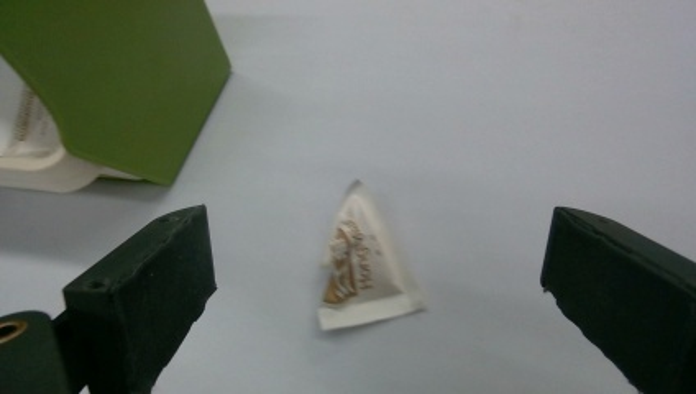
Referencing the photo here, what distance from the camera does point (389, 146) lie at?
8.69 inches

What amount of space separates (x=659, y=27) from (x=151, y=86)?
0.348 m

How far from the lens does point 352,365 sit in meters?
0.153

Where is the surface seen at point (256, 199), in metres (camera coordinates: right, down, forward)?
(-0.052, 0.001, 0.209)

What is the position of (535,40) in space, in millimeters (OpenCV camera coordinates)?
(143, -119, 266)

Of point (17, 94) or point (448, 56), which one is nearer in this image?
point (17, 94)

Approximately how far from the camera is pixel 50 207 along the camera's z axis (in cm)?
22.2

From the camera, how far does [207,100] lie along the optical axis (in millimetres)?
249

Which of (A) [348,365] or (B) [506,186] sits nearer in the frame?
(A) [348,365]

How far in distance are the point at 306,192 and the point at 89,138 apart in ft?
0.354

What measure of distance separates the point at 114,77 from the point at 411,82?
0.591 ft

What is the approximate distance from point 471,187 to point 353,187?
6.6cm

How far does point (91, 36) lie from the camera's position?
6.26 inches

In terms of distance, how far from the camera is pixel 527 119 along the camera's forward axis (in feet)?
0.727

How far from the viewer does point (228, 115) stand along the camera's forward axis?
9.99 inches

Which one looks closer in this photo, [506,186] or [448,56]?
[506,186]

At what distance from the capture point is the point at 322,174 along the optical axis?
8.43 inches

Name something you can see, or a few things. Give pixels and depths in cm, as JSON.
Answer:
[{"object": "box", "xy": [123, 81], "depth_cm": 17.8}, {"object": "small white triangular packet", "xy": [366, 266], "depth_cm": 17.1}]
